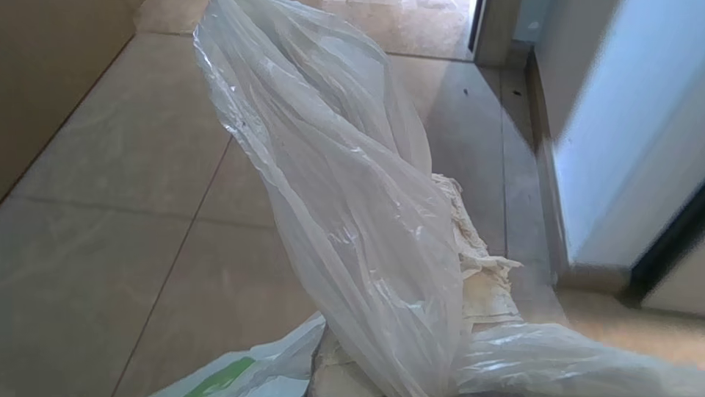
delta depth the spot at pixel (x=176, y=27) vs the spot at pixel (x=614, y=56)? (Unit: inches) 26.4 inches.
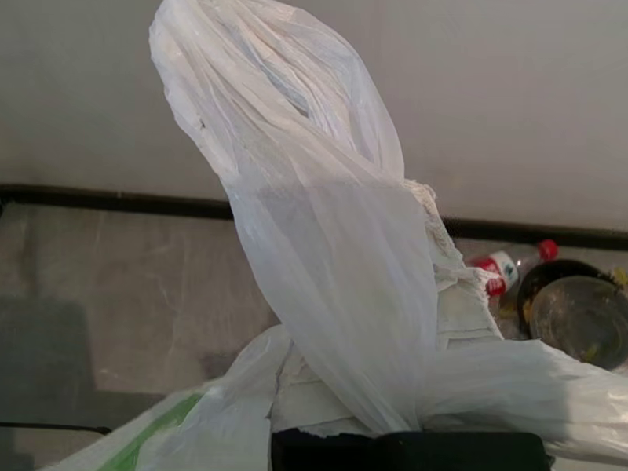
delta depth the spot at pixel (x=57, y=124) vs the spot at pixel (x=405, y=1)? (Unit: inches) 9.0 inches.
